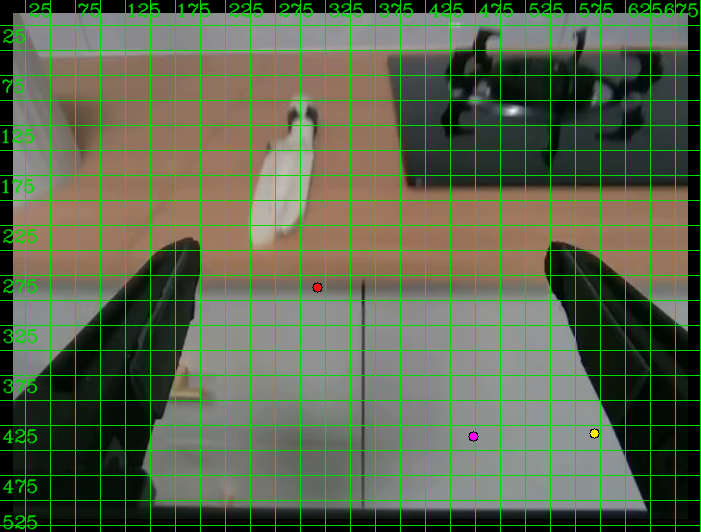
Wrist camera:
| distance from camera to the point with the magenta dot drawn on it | 52.6 cm |
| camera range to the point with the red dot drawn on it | 36.1 cm |
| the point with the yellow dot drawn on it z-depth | 50.8 cm |
